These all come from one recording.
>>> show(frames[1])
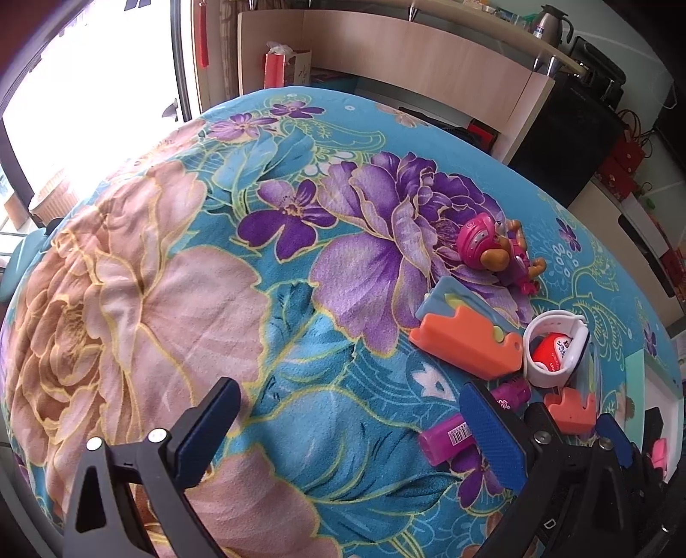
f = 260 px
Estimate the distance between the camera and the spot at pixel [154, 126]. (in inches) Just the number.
40.7
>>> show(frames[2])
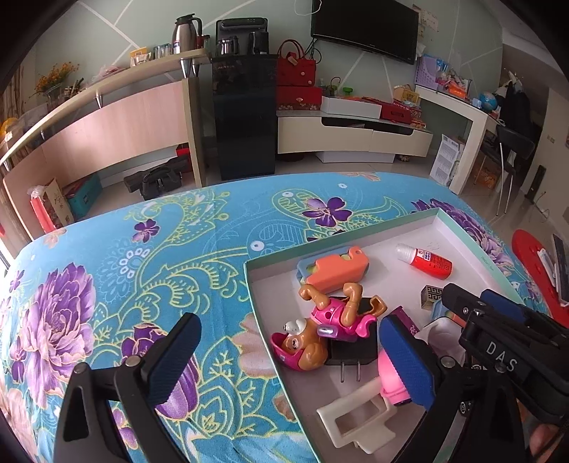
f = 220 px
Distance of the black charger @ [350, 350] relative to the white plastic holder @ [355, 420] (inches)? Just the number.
2.3
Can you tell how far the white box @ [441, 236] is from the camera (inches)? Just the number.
10.6
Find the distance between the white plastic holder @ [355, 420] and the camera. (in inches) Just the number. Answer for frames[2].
4.8
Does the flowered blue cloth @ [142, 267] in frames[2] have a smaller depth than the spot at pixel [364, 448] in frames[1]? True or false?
False
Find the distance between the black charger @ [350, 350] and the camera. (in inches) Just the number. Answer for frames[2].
5.5
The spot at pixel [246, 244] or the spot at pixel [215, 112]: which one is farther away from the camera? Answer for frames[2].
spot at pixel [215, 112]
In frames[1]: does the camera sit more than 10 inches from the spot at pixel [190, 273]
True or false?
False
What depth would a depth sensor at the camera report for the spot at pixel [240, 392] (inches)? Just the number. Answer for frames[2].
5.5
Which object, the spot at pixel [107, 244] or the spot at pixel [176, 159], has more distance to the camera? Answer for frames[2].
spot at pixel [176, 159]
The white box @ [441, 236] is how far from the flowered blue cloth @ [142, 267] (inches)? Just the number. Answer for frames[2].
15.9
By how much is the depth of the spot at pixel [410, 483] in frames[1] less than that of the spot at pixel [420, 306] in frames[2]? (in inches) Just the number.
3.3
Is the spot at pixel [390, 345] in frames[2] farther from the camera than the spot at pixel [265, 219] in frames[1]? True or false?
False
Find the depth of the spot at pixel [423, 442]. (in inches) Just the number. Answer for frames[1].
4.5
